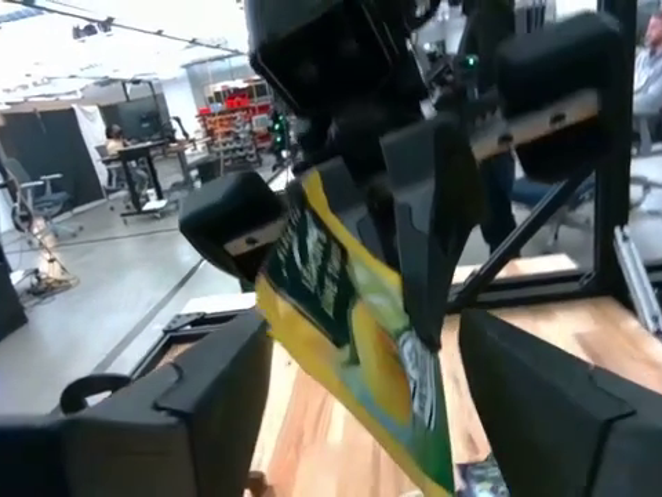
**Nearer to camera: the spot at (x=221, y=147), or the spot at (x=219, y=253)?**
The spot at (x=219, y=253) is closer.

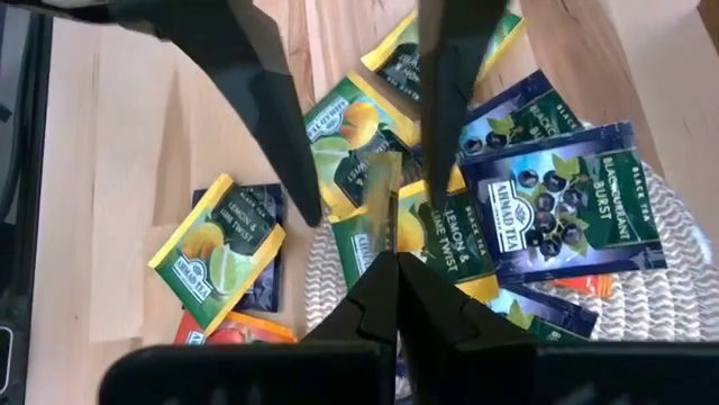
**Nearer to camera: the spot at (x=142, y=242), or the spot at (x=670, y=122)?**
The spot at (x=670, y=122) is closer.

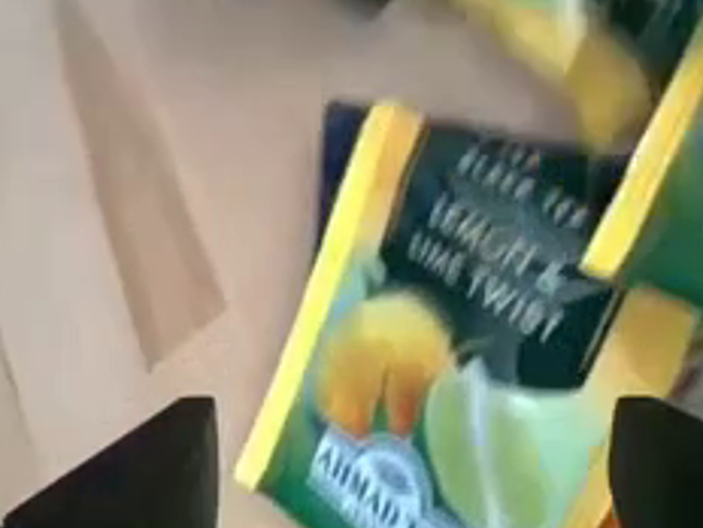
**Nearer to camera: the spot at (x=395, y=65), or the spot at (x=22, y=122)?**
The spot at (x=395, y=65) is closer.

